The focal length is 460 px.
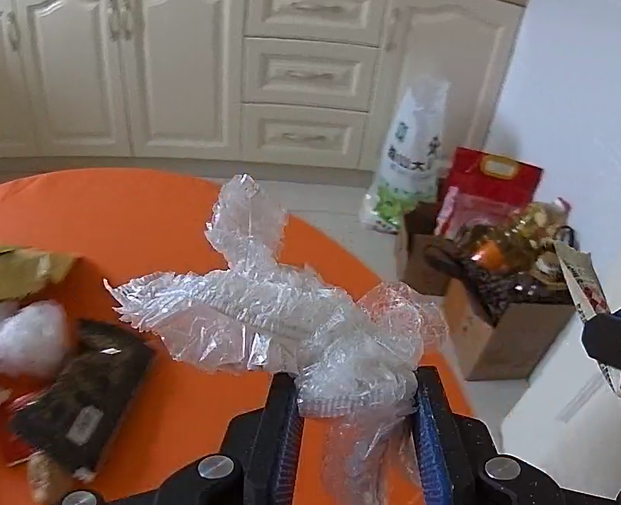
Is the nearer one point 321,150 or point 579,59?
point 579,59

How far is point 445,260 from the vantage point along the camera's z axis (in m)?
0.98

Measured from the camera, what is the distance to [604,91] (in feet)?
2.63

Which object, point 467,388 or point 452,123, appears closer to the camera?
point 467,388

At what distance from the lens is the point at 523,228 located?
96.4cm

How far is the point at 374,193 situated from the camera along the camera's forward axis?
4.674ft

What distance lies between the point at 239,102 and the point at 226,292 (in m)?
1.37

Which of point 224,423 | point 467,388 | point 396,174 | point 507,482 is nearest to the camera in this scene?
point 507,482

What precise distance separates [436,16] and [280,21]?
0.44 metres

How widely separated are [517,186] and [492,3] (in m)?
0.55

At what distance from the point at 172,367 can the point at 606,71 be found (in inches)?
37.82

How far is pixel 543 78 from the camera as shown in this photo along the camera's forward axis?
1.06 m

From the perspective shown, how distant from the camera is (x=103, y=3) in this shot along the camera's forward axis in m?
1.16

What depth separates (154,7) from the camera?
3.872ft

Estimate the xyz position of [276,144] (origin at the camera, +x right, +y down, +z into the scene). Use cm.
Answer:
(-11.0, -34.4, 149.4)

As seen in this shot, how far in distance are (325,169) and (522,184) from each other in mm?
670

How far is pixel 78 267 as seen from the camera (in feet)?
1.06

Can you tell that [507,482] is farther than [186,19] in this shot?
No

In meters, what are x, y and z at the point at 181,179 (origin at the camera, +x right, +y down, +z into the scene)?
(-0.116, -0.065, 0.412)

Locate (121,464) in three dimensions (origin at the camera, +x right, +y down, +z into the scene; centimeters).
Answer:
(-10.2, 11.0, 22.0)

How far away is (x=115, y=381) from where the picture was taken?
0.784ft

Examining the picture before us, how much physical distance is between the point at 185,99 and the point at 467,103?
0.87 meters

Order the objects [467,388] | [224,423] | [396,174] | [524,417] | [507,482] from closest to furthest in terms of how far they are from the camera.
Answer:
1. [507,482]
2. [224,423]
3. [524,417]
4. [467,388]
5. [396,174]
